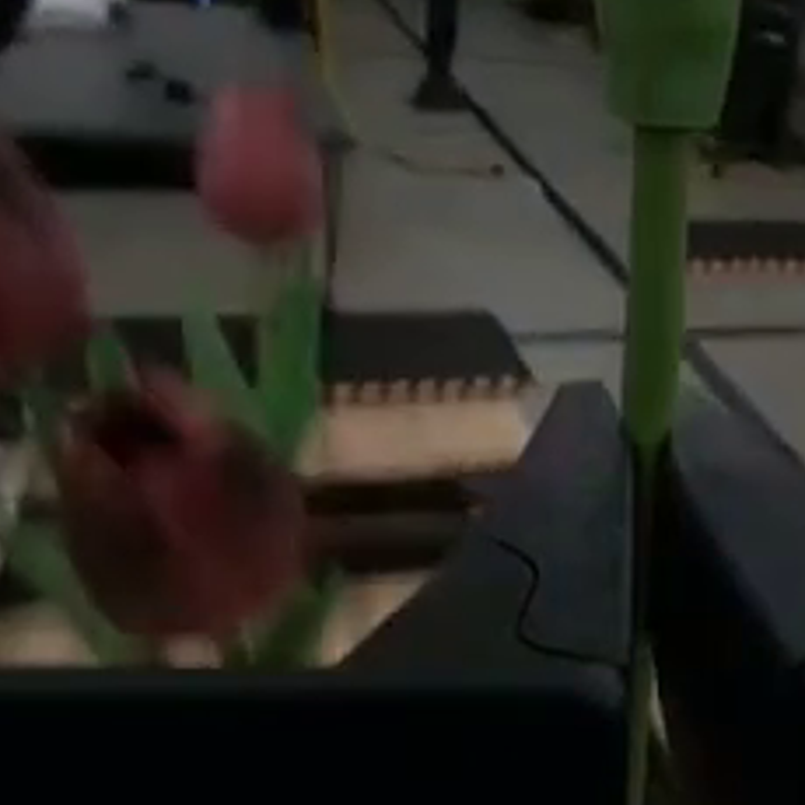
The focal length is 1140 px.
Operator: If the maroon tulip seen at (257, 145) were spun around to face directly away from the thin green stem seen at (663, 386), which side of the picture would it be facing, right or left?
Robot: Left
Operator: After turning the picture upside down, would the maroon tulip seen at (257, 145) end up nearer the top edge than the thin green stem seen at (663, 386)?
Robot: No
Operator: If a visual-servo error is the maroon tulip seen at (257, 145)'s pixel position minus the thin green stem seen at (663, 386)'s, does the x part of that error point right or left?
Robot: Left
